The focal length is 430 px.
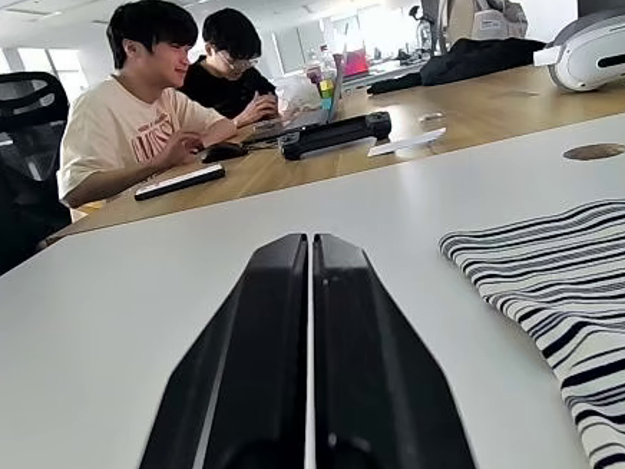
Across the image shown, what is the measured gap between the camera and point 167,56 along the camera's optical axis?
3.705 ft

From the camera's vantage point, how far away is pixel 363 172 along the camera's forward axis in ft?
1.861

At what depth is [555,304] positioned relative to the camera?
0.211 m

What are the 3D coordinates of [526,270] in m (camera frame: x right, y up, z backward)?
(0.127, -0.021, -0.253)

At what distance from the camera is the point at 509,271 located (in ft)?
0.840

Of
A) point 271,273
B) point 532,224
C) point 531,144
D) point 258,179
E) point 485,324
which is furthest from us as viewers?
point 258,179

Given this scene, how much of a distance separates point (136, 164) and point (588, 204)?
40.14 inches

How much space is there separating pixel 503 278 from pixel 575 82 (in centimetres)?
58.1

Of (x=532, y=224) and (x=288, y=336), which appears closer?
(x=288, y=336)

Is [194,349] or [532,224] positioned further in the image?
[532,224]

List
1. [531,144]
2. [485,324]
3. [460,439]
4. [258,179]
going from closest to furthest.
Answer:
[460,439] → [485,324] → [531,144] → [258,179]

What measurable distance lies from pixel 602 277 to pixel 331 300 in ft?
0.712

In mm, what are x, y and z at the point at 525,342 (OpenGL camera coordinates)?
(101, -51, -203)

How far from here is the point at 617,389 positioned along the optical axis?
15.0 centimetres

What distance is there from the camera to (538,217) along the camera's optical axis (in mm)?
312

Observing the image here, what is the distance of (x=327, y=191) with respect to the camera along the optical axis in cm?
53.0

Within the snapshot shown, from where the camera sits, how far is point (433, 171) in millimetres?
487

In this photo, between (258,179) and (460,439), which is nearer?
(460,439)

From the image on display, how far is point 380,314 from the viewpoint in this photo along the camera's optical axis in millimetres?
66

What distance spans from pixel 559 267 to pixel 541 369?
3.32 inches

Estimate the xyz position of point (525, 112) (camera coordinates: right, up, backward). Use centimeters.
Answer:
(33.3, 19.1, -66.6)

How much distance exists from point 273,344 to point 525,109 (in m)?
0.753

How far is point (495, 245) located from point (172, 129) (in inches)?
42.44
